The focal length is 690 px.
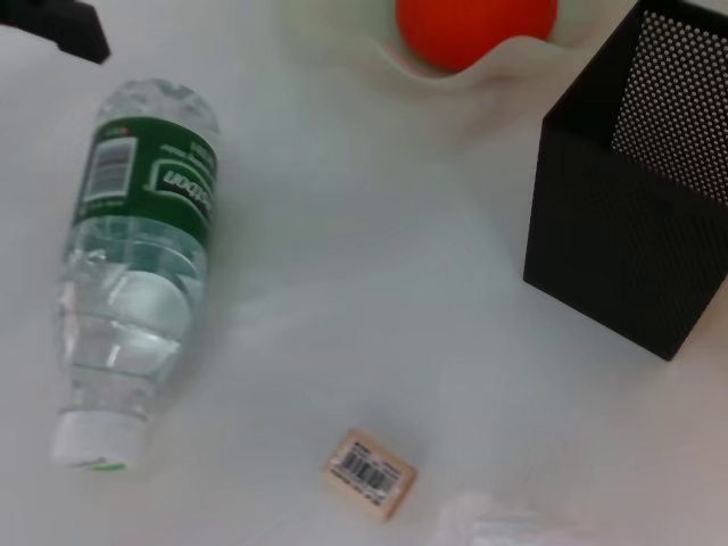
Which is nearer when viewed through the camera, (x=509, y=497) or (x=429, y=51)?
(x=509, y=497)

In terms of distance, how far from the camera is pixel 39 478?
0.296 meters

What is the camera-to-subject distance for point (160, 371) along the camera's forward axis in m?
0.290

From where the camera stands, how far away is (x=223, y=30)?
0.424 metres

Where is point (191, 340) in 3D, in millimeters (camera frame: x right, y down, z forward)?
(-83, 31, 319)

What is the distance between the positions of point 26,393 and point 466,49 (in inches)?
10.41

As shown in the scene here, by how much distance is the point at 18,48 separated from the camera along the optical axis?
1.443 ft

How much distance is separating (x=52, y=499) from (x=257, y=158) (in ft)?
0.622

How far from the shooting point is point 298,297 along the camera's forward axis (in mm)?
324

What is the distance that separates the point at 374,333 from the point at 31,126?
0.246m

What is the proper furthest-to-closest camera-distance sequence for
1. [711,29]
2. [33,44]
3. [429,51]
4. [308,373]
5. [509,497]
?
[33,44], [429,51], [308,373], [509,497], [711,29]

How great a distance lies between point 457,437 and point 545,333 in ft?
0.196

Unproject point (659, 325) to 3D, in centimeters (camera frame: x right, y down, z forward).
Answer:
(11.2, 2.0, 27.1)

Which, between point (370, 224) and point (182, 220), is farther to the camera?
point (370, 224)

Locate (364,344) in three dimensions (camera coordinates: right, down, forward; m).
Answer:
(-0.003, 0.031, 0.308)

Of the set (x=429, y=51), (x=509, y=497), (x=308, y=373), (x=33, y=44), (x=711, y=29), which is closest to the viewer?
(x=711, y=29)

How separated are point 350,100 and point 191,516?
22.8 centimetres

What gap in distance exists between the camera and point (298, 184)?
14.08 inches

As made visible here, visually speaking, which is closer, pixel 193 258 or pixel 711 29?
pixel 711 29

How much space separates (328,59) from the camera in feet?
1.313

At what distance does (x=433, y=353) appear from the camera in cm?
30.2

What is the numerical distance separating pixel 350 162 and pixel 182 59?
135 mm

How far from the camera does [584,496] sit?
26.6cm
